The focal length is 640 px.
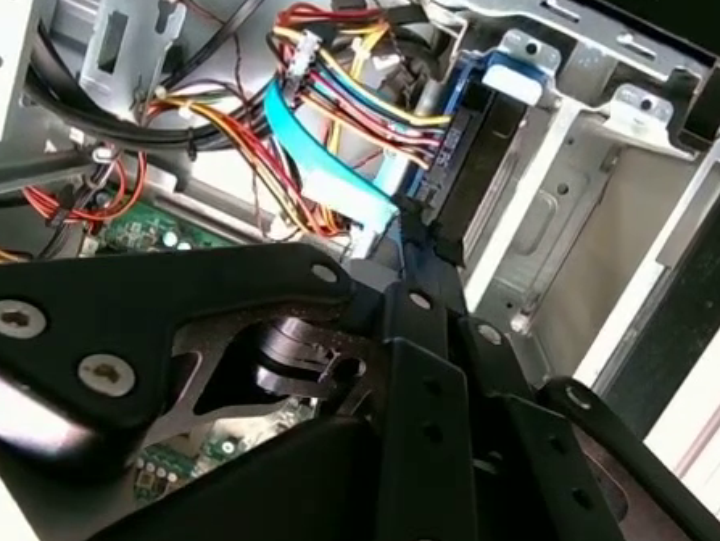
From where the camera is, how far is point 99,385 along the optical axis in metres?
0.070

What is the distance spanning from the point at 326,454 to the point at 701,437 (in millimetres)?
368

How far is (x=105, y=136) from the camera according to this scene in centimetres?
27.8

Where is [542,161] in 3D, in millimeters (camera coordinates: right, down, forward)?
(55, -33, 192)

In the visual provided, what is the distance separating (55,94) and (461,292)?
19.1 centimetres

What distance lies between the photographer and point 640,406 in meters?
0.187

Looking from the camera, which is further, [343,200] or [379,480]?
[343,200]

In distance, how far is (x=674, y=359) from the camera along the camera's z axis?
0.182 metres

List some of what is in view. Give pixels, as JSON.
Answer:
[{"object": "light-blue flat cable", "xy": [318, 163]}]

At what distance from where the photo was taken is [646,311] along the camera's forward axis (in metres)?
0.183

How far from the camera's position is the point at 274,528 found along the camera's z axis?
2.66 inches

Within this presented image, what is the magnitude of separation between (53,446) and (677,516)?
0.297 ft

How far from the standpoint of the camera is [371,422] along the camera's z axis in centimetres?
9.0

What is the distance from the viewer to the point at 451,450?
0.082 metres

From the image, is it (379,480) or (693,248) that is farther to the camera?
(693,248)

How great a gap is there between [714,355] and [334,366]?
326 millimetres

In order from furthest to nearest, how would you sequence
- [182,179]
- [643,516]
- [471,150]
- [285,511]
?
[182,179] > [471,150] > [643,516] > [285,511]

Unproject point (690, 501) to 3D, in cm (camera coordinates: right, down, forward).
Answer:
(5.5, 3.9, 10.3)
